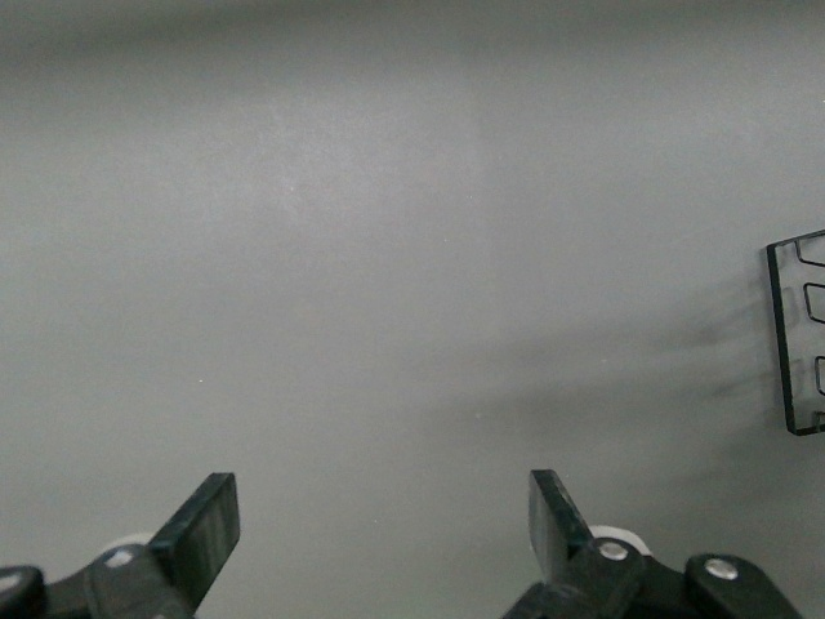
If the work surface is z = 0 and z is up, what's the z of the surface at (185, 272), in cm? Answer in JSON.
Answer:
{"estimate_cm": 0.0}
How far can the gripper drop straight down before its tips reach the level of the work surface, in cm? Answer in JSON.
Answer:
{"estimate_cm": 41.2}
